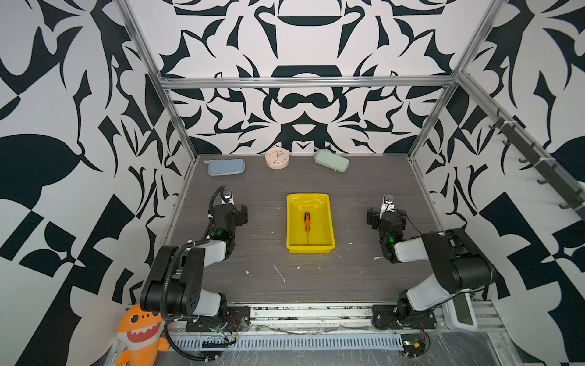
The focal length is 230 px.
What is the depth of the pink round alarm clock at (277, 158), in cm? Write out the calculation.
Opposite edges: (265, 158), (289, 158)
Real size ≈ 12.6 cm
Size in pixels = 289 − 265 = 24 px
Depth = focal length × real size ÷ size in pixels = 230 × 12.6 ÷ 24 = 120.8 cm
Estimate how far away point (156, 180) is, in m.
0.961
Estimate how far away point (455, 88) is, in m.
0.955
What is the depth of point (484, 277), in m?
0.460
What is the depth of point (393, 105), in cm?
106.1
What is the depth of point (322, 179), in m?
1.161
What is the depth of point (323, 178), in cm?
115.9
